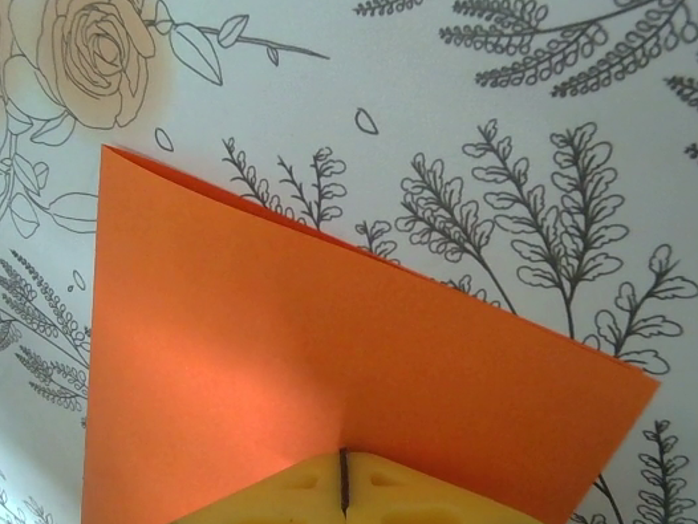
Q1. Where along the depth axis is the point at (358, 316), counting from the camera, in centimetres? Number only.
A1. 8.2

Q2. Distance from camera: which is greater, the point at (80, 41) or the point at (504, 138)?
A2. point at (80, 41)

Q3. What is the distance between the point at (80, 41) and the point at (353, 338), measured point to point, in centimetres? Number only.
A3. 7.1

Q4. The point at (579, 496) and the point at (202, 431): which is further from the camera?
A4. point at (202, 431)

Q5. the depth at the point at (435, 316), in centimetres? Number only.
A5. 7.7

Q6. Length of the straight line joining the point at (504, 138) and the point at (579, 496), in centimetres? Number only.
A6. 5.3

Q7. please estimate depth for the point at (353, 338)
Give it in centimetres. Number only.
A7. 8.3

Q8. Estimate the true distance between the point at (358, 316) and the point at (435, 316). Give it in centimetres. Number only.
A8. 1.2

